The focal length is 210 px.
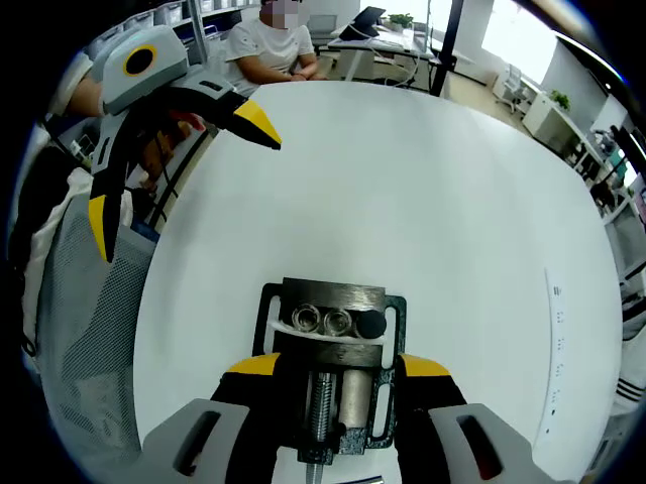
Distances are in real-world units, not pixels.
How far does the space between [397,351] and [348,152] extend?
260 millimetres

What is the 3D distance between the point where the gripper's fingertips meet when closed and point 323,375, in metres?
0.031

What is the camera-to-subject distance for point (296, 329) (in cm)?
14.5

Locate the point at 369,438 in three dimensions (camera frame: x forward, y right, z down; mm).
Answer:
(134, 32, 158)

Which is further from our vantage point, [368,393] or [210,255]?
[210,255]

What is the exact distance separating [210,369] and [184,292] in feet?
0.301

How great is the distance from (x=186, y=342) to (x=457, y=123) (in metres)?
0.596

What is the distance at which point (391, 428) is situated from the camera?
14.3cm

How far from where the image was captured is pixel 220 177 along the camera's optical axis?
26.6 centimetres

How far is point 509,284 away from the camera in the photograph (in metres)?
0.203

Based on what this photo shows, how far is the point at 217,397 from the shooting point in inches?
2.39

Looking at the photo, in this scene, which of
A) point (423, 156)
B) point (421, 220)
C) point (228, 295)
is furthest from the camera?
point (423, 156)

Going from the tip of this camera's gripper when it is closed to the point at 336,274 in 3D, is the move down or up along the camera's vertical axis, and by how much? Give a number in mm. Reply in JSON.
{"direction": "up", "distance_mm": 44}

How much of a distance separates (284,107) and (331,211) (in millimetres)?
284

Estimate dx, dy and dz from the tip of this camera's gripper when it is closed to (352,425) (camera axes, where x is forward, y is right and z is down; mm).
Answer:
(6, 11, 72)

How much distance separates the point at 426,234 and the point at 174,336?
1.025 feet

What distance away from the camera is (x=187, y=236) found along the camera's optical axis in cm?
22.8

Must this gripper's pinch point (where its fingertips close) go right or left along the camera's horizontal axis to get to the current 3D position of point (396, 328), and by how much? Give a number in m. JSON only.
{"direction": "right", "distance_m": 0.055}

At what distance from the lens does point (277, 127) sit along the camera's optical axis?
31.1cm

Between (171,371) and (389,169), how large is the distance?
0.373 meters

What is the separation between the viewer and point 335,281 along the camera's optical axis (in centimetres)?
20.7

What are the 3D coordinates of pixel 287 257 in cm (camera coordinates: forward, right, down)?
(21.7, -4.7, 0.1)

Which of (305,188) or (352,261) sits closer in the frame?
(352,261)

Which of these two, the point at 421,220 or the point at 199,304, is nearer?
the point at 199,304

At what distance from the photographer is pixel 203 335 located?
18.3 centimetres

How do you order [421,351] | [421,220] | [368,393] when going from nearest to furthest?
[368,393] < [421,351] < [421,220]

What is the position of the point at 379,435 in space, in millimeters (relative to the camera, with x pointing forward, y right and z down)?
(143, 42, 164)
